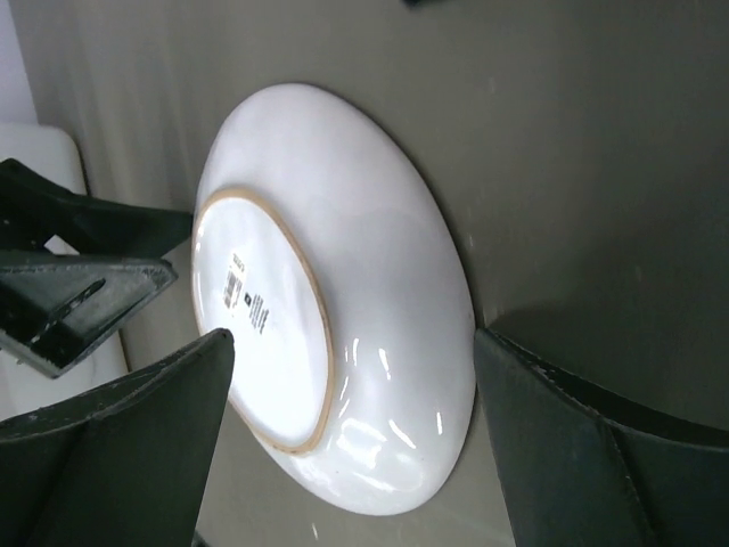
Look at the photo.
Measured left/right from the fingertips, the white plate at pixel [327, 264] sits 1.0 cm left.
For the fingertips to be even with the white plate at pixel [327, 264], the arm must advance 2.8 cm.
